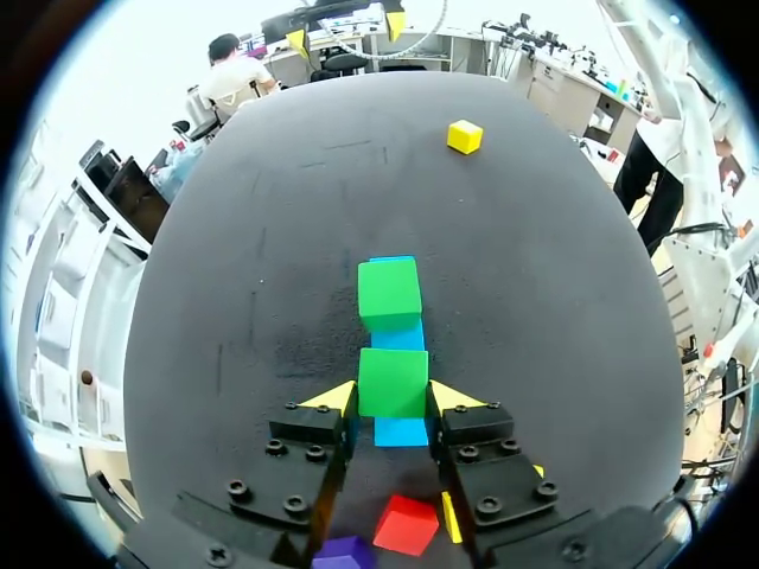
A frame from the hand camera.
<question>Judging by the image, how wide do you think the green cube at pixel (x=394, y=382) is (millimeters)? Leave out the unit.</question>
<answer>32</answer>
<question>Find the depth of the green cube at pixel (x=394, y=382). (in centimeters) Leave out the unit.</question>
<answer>10.7</answer>
